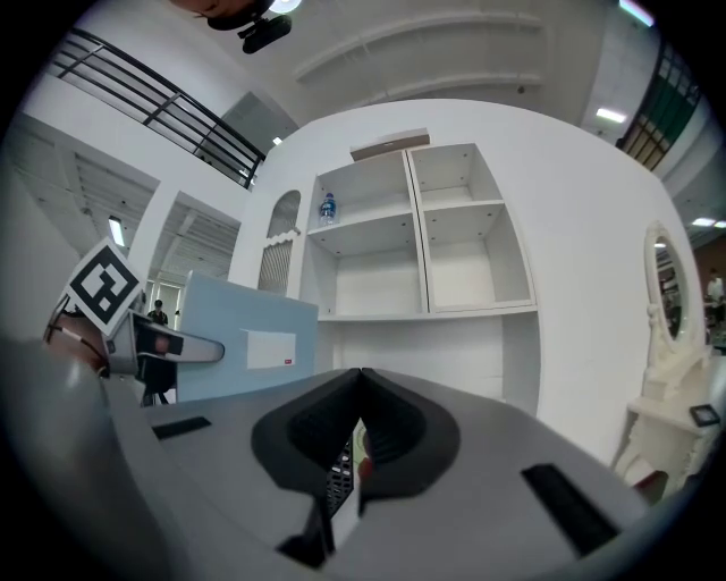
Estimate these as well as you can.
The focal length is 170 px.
(1) How far from the camera would you say the surface at [416, 276] is? A rough figure will do.
Solution: around 27 inches
(2) Which one's further back, the surface at [214, 242] or the surface at [283, 184]?
Solution: the surface at [214, 242]
(3) Where along the depth axis is the surface at [245, 278], counting from the camera? A rough figure will do.
Solution: around 51 inches
(4) Does the surface at [371, 162] appear closer to the camera than the surface at [269, 216] in this picture?
Solution: yes
(5) The surface at [362, 252] — depth? A rough figure will do.
Solution: around 30 inches
(6) how far between the surface at [416, 276] and the surface at [371, 162]
A rough figure will do.
Solution: around 20 inches
(7) How far does the surface at [245, 278] sit from the surface at [362, 252]? A rough figure will do.
Solution: around 44 inches
